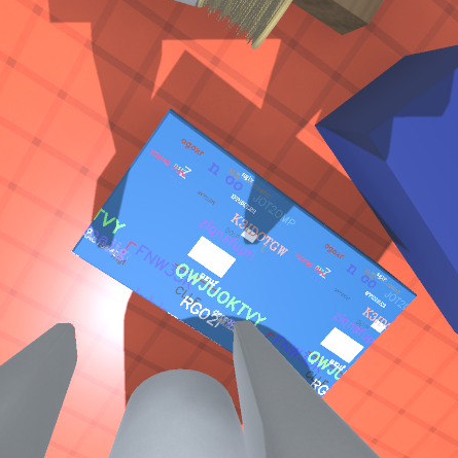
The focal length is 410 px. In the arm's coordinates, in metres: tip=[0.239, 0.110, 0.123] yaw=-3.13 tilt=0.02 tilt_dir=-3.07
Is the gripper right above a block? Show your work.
Block: pixel (450, 183)
Spot straight below the gripper: (160, 286)
Offset right in the picture ≈ 0.096 m
Offset up in the picture ≈ 0.043 m
Picture right, in the arm's axes = (cos(yaw), sin(yaw)) = (cos(-3.13), sin(-3.13)) = (-1.000, -0.012)
Picture up, in the arm's axes = (-sin(yaw), cos(yaw)) = (0.012, -1.000)
Move = offset right × picture right + offset up × picture up = 0.096 × (-1.000, -0.012) + 0.043 × (0.012, -1.000) = (-0.095, -0.044) m
Goal = tip + move = (0.239, 0.110) + (-0.095, -0.044) = (0.144, 0.066) m
Distance to move = √((-0.095)² + (-0.044)²) = 0.105 m
Lined up (within 0.02 m)? 0.105 ≥ 0.02, so no
